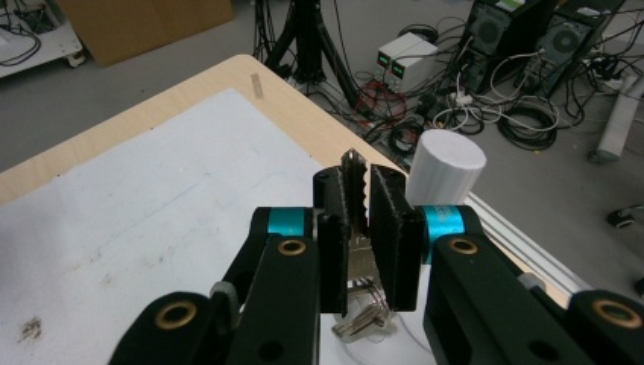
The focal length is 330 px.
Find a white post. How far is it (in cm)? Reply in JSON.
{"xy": [444, 168], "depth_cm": 9.4}
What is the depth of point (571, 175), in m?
1.192
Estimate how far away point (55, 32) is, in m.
1.681
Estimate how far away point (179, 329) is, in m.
0.051
